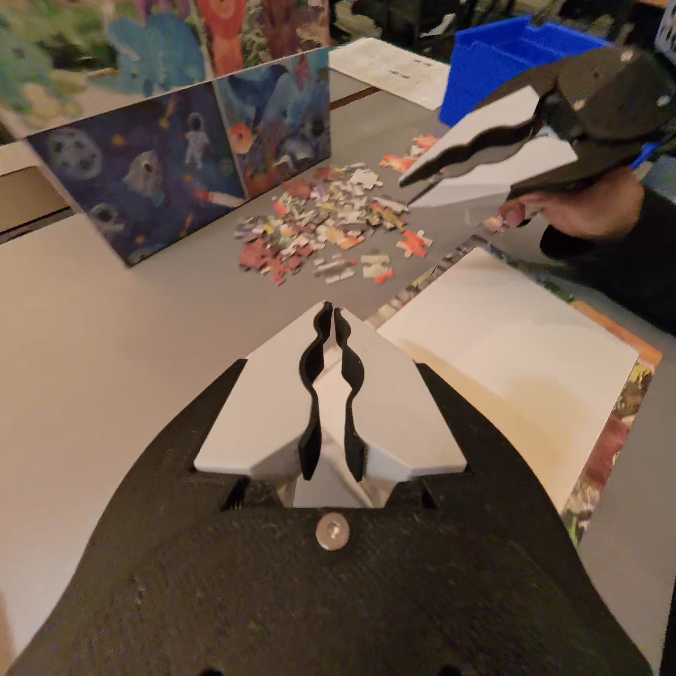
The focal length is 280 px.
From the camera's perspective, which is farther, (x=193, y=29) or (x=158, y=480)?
(x=193, y=29)

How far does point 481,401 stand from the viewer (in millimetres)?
236

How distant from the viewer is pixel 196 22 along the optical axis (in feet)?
0.72

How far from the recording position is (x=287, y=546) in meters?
0.05

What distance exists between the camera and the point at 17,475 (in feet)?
0.60

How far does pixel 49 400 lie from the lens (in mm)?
208

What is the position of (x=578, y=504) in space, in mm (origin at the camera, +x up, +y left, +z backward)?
(-119, -172, -202)

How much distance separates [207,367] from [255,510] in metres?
0.20

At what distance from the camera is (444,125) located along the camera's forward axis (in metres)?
0.48

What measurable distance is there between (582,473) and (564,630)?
0.781 ft

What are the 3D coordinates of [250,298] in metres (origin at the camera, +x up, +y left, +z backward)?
(0.038, 0.083, -0.269)

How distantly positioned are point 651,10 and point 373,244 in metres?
1.69

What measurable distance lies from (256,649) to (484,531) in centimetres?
4.0

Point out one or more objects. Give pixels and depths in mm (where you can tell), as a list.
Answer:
- picture-covered puzzle box (164,164): 253 mm
- paper sheet (395,69): 579 mm
- white puzzle board (505,351): 262 mm
- blue bin (512,55)

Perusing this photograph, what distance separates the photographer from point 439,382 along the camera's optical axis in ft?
0.29

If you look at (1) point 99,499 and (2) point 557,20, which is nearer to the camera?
(1) point 99,499

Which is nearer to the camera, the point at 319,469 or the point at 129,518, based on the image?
the point at 129,518

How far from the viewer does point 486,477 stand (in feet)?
0.21
